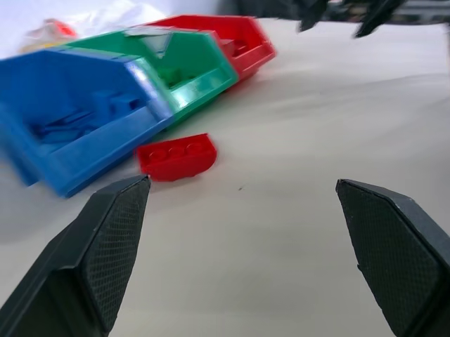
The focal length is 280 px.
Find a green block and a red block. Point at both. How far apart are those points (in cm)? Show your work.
Green block: pixel (191, 71), depth ~ 34.8 cm
Red block: pixel (169, 161), depth ~ 21.1 cm
Gap across the image ~ 11.7 cm
Depth gap = 34.8 - 21.1 = 13.7 cm
Distance = sqrt(gap across the image**2 + depth gap**2) = sqrt(11.7**2 + 13.7**2) = 18.0 cm
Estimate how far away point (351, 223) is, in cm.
9.1
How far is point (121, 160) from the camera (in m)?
0.250
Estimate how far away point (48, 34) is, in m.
0.612
